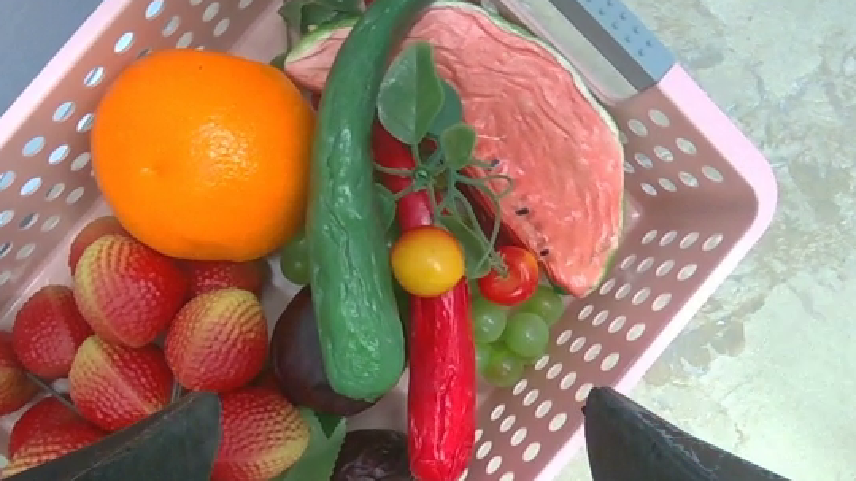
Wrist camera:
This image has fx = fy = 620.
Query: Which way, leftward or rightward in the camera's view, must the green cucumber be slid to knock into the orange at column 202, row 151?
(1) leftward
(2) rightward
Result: 1
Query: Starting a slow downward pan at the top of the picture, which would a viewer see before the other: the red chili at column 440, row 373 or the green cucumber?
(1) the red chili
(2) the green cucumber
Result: 2
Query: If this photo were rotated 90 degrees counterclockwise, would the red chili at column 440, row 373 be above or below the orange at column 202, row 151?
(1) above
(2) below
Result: 1
